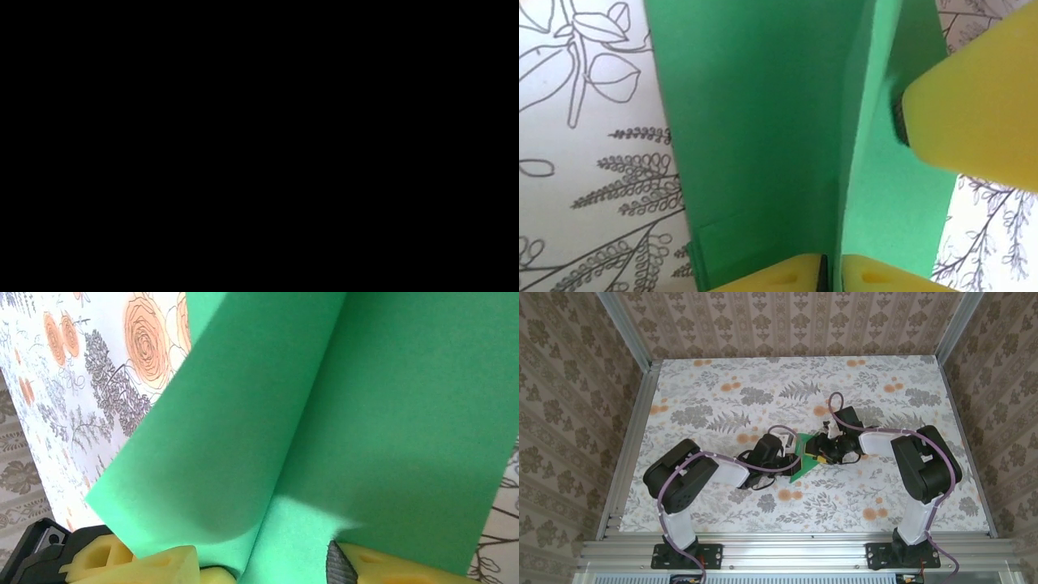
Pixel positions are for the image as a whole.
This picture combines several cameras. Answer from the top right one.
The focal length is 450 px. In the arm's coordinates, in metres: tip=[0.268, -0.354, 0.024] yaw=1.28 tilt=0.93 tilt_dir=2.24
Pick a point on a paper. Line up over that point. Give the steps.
Paper: at (762, 42)
Going straight down, the gripper lands at: (807, 270)
Offset right in the picture ≈ -0.017 m
Offset up in the picture ≈ 0.049 m
Picture right, in the arm's axes = (cos(yaw), sin(yaw)) = (cos(1.28), sin(1.28)) = (0.287, 0.958)
Picture up, in the arm's axes = (-sin(yaw), cos(yaw)) = (-0.958, 0.287)
Move = offset right × picture right + offset up × picture up = -0.017 × (0.287, 0.958) + 0.049 × (-0.958, 0.287) = (-0.052, -0.002) m
Target = tip + move = (0.268, -0.354) + (-0.052, -0.002) = (0.216, -0.356) m
Distance to move = √((-0.052)² + (-0.002)²) = 0.052 m
Lined up to begin with (within 0.02 m)? 0.052 ≥ 0.02, so no
